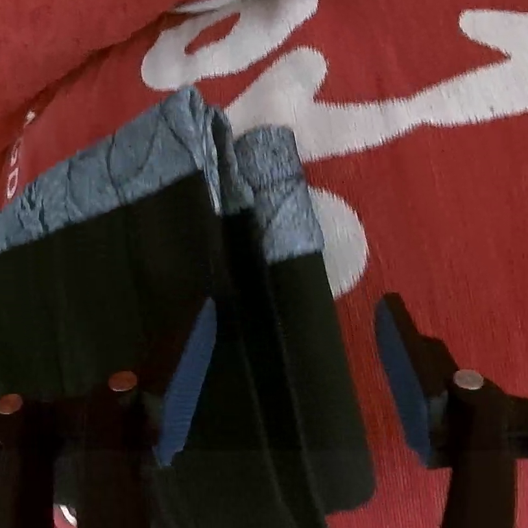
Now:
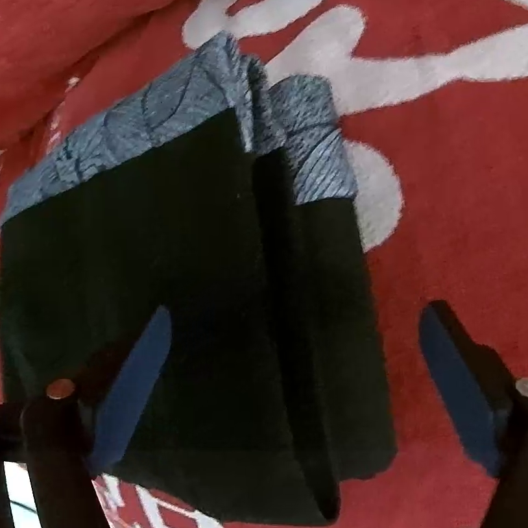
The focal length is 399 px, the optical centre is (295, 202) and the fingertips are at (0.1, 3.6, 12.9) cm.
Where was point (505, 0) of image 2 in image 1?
[469, 40]
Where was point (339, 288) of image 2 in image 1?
[313, 341]
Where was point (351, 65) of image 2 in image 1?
[313, 111]
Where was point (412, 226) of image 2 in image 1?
[379, 272]
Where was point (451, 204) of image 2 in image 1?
[416, 248]
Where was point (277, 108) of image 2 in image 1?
[243, 163]
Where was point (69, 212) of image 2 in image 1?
[35, 261]
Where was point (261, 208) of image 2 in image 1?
[232, 269]
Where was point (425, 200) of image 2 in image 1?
[390, 245]
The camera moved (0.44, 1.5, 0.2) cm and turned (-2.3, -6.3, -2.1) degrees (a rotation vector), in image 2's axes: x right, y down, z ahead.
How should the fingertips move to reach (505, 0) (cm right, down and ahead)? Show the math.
Match in image 1: (469, 40)
Lens distortion: too large to triangulate
Estimated depth ≈ 15.5 cm
Right of the camera ≈ 10.2 cm
Down from the camera ≈ -9.8 cm
Offset = (right, down, depth) − fingertips = (10.2, -9.8, 15.5) − (0.1, 3.6, 12.9) = (10.1, -13.4, 2.6) cm
If I closed now, would that point be between the fingertips? no
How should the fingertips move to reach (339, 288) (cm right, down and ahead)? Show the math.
Match in image 1: (313, 341)
Lens distortion: too large to triangulate
Estimated depth ≈ 14.1 cm
Right of the camera = (x − centre x) × depth ÷ focal length = (339 − 295) × 14.1 ÷ 399 = 1.6 cm
Down from the camera = (y − centre y) × depth ÷ focal length = (288 − 202) × 14.1 ÷ 399 = 3.0 cm
Offset = (right, down, depth) − fingertips = (1.6, 3.0, 14.1) − (0.1, 3.6, 12.9) = (1.5, -0.6, 1.2) cm
If I closed now, would that point be between the fingertips? maybe
